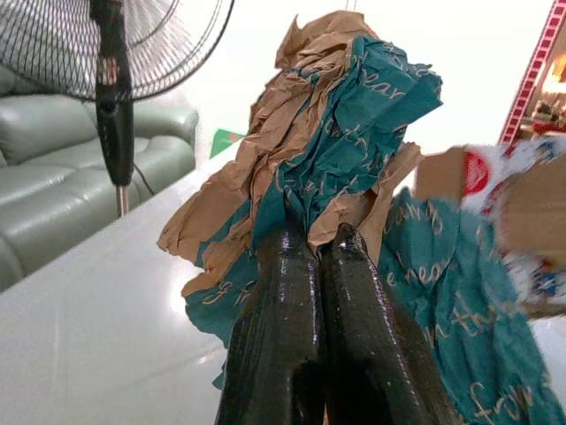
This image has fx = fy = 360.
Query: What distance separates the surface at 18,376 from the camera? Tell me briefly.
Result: Maybe 17.9 centimeters.
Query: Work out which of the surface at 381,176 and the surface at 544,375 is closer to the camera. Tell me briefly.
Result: The surface at 544,375, by the look of it.
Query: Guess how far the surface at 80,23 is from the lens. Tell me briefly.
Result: Somewhere near 54.0 centimeters.
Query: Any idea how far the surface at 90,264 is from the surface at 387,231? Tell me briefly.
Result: Just about 24.0 centimeters.
